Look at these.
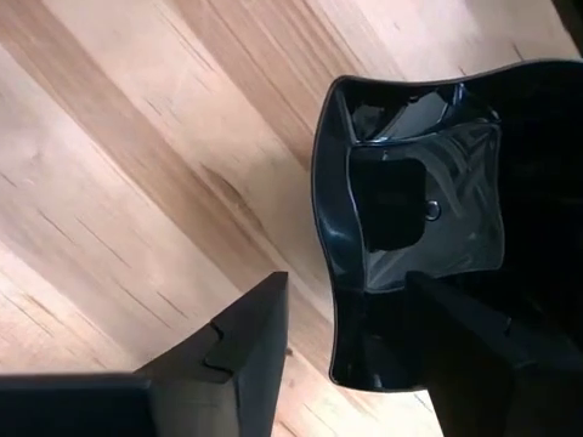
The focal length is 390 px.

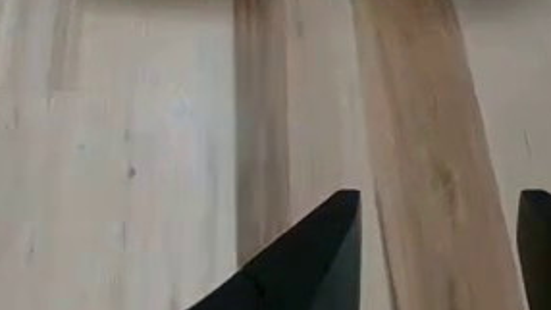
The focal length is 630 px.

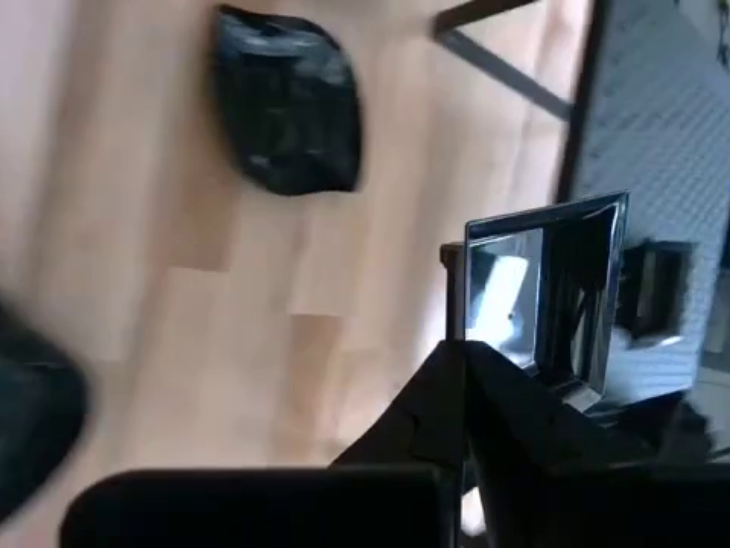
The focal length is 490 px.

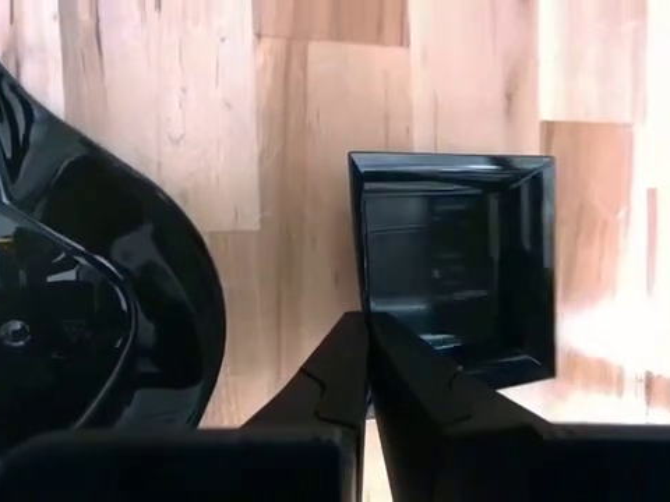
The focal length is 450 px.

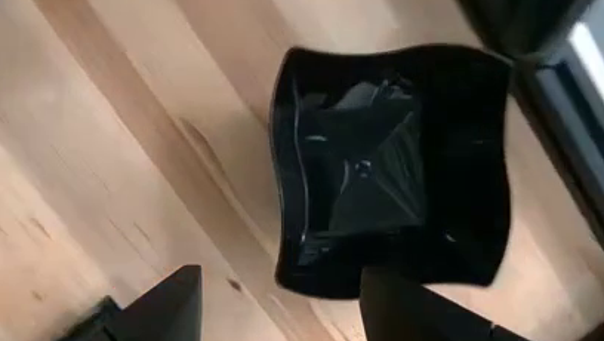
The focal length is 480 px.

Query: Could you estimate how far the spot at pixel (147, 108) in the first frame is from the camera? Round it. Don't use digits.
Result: Twelve centimetres.
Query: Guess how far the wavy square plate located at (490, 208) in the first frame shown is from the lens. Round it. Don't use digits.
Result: Twelve centimetres.
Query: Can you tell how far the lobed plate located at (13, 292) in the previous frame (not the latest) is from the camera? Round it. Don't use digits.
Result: Ten centimetres.
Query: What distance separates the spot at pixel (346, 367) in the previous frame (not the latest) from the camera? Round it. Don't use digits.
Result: Eight centimetres.
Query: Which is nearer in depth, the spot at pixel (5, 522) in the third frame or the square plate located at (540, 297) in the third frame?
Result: The square plate located at (540, 297) in the third frame.
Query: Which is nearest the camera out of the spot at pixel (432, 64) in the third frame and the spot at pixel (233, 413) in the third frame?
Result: The spot at pixel (233, 413) in the third frame.
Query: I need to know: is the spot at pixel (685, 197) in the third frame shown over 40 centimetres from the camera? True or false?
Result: False.
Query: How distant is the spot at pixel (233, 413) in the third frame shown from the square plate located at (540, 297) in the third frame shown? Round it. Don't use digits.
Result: Twenty-one centimetres.
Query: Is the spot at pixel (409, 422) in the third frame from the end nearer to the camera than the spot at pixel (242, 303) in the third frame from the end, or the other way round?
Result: The spot at pixel (409, 422) in the third frame from the end.
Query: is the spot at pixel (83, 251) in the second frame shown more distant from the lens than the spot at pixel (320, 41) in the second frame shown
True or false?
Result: False.
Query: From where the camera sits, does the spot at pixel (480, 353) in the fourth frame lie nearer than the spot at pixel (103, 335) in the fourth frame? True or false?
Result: False.
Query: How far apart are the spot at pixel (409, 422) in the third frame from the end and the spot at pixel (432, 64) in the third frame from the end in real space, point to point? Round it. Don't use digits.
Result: Thirty-two centimetres.
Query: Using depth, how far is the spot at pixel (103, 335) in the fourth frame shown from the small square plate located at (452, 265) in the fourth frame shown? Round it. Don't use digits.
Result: Nine centimetres.
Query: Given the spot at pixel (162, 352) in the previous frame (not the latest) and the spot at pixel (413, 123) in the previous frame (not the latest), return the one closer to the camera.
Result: The spot at pixel (162, 352) in the previous frame (not the latest).
